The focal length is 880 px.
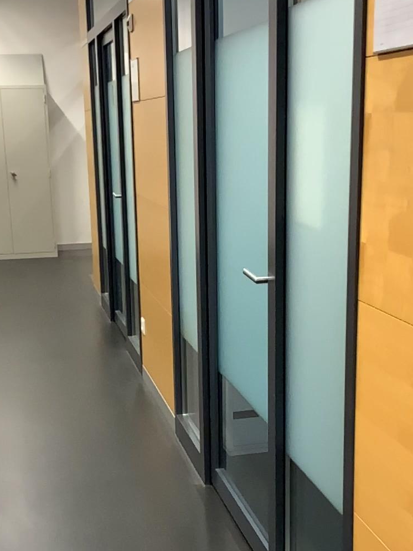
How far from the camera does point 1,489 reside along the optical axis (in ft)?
11.7

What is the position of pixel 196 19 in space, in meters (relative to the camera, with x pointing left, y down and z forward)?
(0.04, -0.92, 3.28)

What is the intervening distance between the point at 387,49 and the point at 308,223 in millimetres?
595

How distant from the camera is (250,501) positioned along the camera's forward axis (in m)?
3.44

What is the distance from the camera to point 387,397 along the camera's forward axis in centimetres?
181

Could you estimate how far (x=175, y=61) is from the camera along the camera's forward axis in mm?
3450

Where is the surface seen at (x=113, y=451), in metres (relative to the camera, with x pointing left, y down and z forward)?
(0.43, 0.81, 4.00)

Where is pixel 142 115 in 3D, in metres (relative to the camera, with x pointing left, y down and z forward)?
(0.34, -0.84, 4.71)

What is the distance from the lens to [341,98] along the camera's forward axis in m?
2.05

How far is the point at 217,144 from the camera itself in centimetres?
328

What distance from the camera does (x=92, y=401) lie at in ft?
15.5

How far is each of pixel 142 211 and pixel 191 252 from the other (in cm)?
143

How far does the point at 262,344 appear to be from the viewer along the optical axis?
9.45ft

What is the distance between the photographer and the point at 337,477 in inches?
85.8
